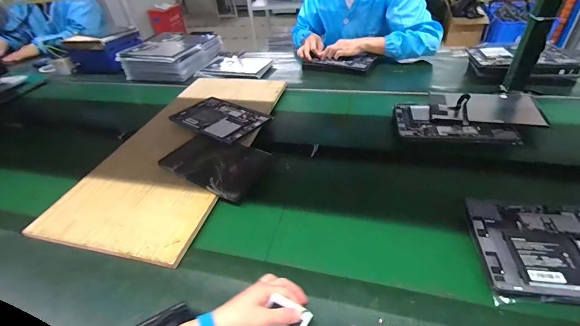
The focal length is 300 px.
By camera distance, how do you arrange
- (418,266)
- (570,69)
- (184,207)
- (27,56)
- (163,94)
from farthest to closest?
(27,56), (163,94), (570,69), (184,207), (418,266)

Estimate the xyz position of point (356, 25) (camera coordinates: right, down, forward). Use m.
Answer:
(0.266, -0.552, 1.193)

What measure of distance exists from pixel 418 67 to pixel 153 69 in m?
1.04

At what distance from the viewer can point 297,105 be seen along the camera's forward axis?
1013 mm

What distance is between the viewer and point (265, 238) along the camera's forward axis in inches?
21.44

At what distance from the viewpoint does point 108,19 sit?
179.5cm

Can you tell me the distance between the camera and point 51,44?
4.564ft

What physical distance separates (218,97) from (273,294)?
744 mm

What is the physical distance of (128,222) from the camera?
582 millimetres

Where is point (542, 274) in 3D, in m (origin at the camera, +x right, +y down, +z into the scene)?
(0.361, 0.158, 0.424)

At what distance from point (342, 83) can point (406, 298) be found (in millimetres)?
767

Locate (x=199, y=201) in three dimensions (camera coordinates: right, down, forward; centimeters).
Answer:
(-18.5, 7.8, 60.6)

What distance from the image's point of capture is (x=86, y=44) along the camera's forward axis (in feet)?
4.23

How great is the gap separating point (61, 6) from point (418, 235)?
6.696 feet

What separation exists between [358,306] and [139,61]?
46.98 inches

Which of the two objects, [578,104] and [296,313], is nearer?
[296,313]

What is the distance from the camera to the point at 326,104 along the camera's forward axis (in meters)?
1.02

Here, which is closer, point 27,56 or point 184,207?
point 184,207

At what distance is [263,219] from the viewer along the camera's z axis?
582mm

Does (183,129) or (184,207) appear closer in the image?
(184,207)

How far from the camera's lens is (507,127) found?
692mm

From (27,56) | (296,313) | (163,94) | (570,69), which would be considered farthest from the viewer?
(27,56)

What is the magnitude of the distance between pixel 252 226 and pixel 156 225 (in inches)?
7.21
